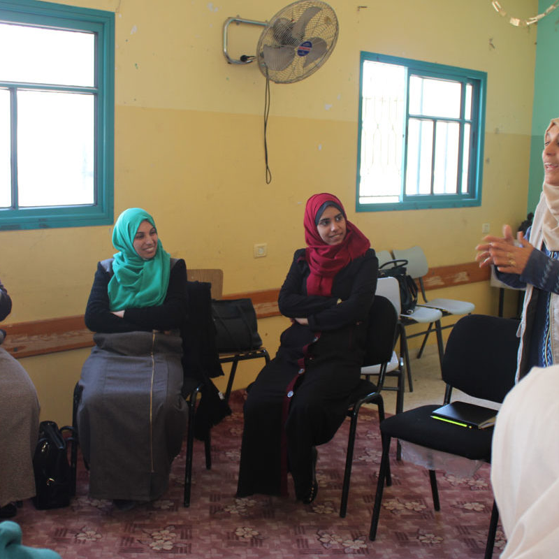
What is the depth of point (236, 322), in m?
3.46
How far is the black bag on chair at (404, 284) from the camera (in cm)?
475.8
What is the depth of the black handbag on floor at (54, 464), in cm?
288.5
